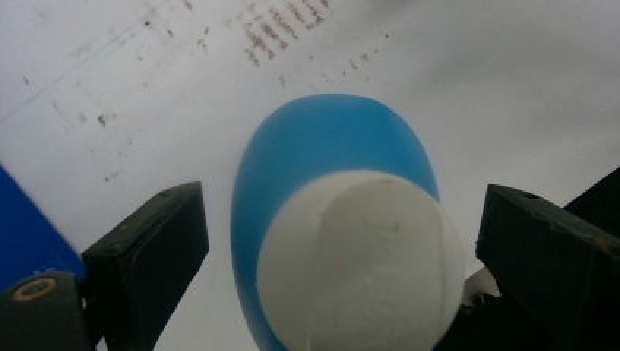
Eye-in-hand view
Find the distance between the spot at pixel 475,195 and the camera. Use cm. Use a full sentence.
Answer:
The camera sees the spot at pixel 475,195 at a depth of 24.3 centimeters.
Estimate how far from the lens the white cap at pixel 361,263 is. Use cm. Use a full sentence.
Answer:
The white cap at pixel 361,263 sits 4.1 centimeters from the camera.
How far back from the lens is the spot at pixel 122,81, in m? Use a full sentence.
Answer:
The distance from the camera to the spot at pixel 122,81 is 0.226 meters.
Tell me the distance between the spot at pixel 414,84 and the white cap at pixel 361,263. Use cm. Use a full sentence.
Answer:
As the crow flies, the spot at pixel 414,84 to the white cap at pixel 361,263 is 22.2 centimeters.
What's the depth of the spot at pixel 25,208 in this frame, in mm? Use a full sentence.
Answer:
The camera sees the spot at pixel 25,208 at a depth of 221 millimeters.
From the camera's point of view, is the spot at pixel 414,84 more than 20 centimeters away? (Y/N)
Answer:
Y.
